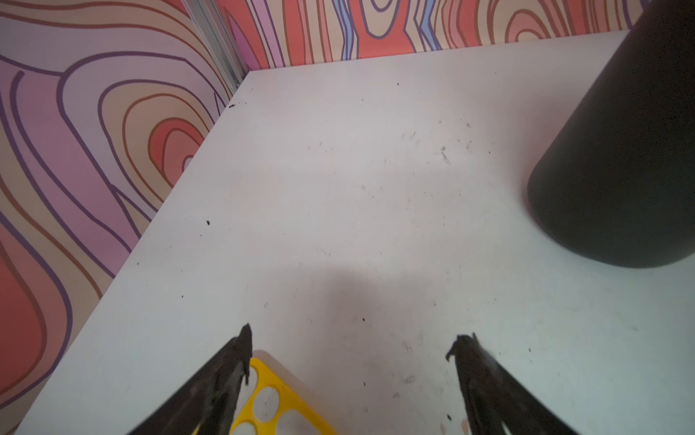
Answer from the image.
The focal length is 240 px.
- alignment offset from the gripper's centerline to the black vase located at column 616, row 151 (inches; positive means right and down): (5.3, -2.3)
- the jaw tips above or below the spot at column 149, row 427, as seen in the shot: above
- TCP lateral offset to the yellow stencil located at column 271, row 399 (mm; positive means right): -48
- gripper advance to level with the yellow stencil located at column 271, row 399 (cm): 2.2
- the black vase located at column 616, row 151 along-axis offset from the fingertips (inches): 2.4
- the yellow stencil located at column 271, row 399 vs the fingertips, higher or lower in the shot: lower
